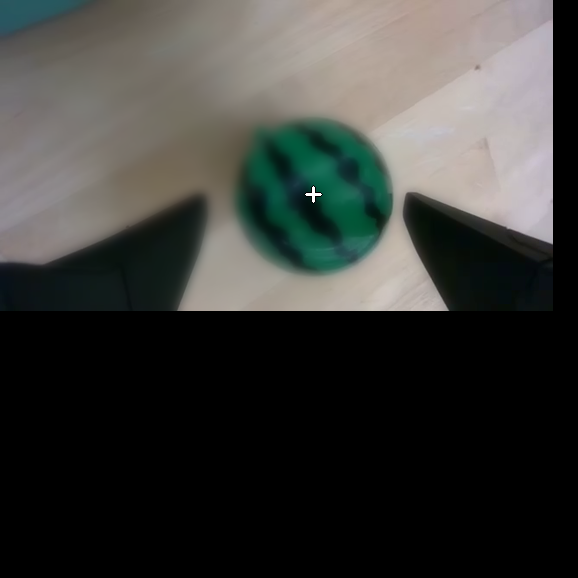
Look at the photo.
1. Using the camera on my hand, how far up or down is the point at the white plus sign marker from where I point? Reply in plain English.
Just 1.4 cm up.
